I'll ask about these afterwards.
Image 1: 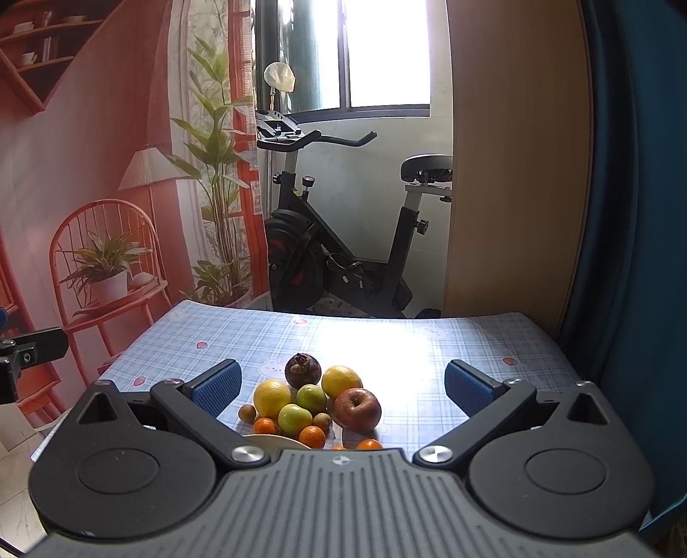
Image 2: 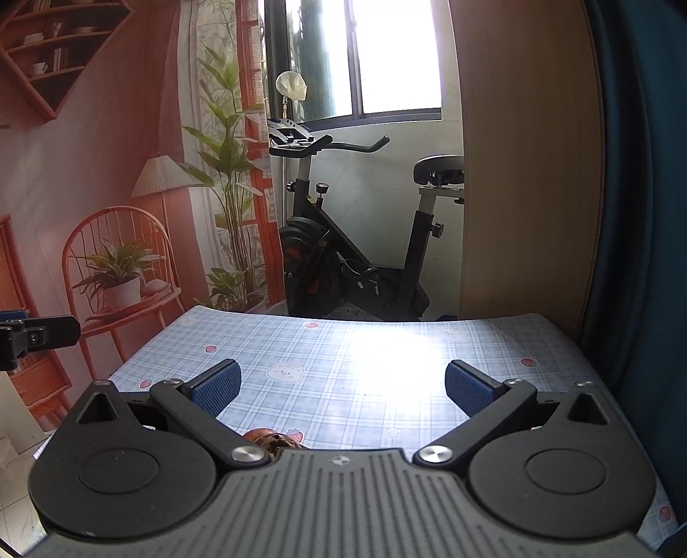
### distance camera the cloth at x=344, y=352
59.2 centimetres

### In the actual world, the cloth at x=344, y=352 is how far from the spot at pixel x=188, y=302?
78.0 centimetres

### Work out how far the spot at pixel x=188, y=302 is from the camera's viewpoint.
111.3 centimetres

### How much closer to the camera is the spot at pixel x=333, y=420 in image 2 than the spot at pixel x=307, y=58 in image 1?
108.8 centimetres

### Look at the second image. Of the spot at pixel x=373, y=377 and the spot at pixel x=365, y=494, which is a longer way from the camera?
the spot at pixel x=373, y=377

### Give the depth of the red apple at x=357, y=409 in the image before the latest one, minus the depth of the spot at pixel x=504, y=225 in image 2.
-23.2 centimetres

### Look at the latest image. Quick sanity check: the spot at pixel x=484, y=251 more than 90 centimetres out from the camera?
no

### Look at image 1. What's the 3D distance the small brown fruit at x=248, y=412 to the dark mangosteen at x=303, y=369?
10.9 centimetres

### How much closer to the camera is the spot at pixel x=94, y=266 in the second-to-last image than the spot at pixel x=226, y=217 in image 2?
37.7 centimetres

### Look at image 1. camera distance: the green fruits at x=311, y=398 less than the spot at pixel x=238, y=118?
yes

